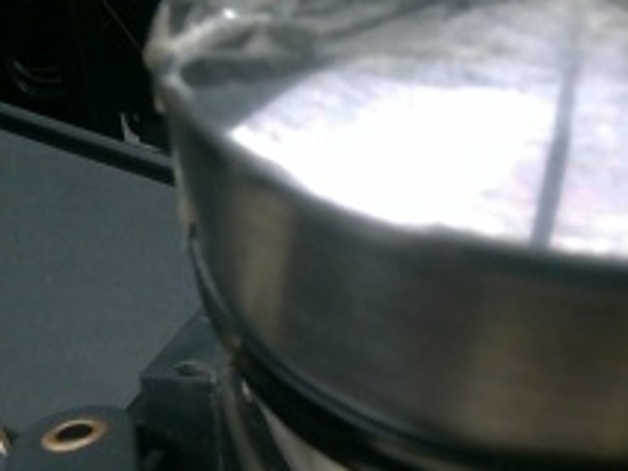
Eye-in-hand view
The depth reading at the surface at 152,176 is 14 inches.
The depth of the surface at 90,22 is 49 inches.
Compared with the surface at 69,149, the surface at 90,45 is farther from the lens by 35 inches.
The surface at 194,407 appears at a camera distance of 3 inches.
